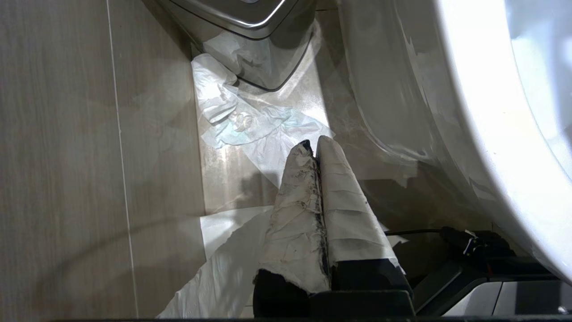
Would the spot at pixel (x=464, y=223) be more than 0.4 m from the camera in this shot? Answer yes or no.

Yes.

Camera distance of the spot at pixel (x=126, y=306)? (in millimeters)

343 mm.

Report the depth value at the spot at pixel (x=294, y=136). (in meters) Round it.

0.63 m.

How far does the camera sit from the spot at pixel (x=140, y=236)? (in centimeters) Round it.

39 cm.

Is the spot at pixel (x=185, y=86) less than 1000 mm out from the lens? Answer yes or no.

Yes.

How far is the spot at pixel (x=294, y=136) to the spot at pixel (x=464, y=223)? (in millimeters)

405 mm.

